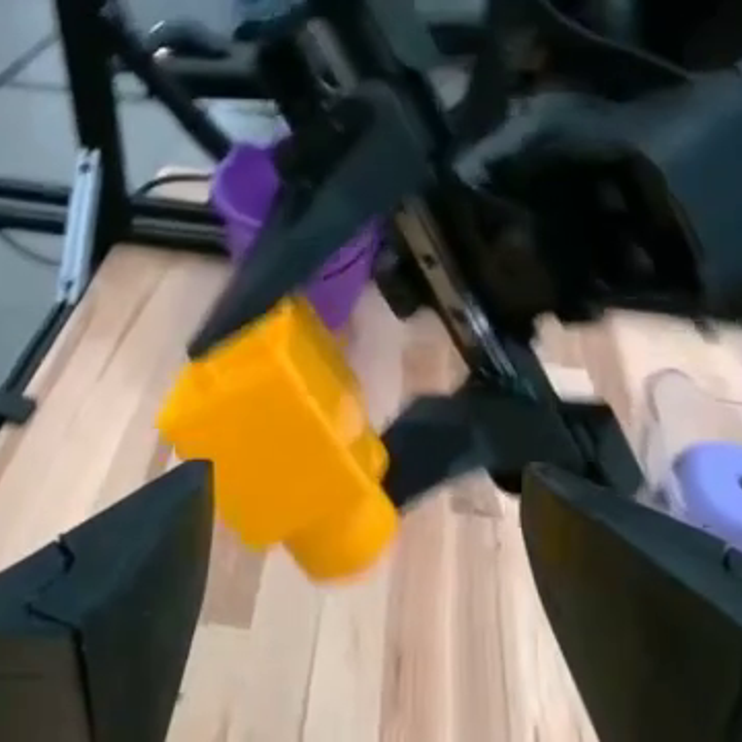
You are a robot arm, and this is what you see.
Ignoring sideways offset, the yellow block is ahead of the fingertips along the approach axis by 2.7 cm.
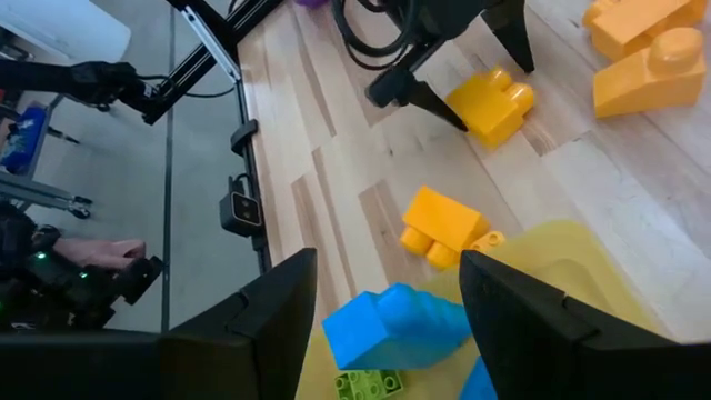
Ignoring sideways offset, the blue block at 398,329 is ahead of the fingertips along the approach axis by 7.3 cm.
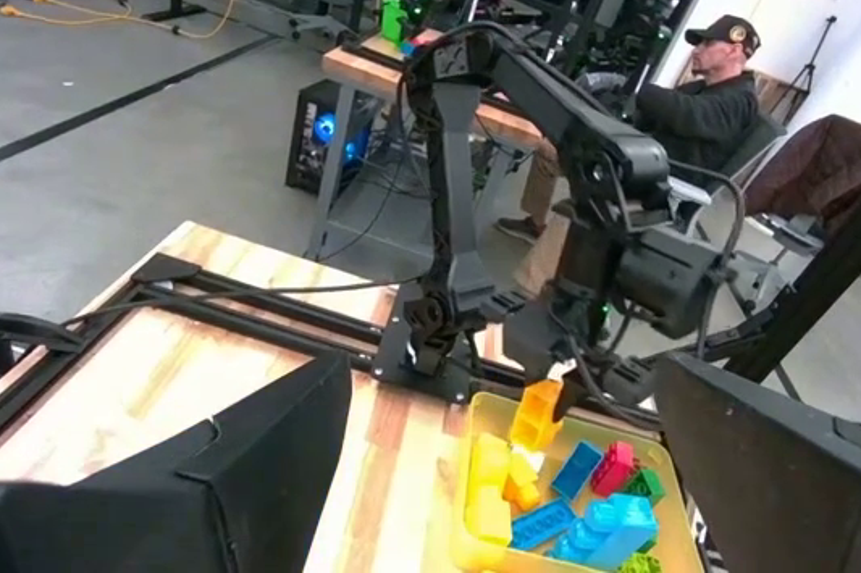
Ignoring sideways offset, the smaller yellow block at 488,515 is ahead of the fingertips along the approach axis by 29.2 cm.
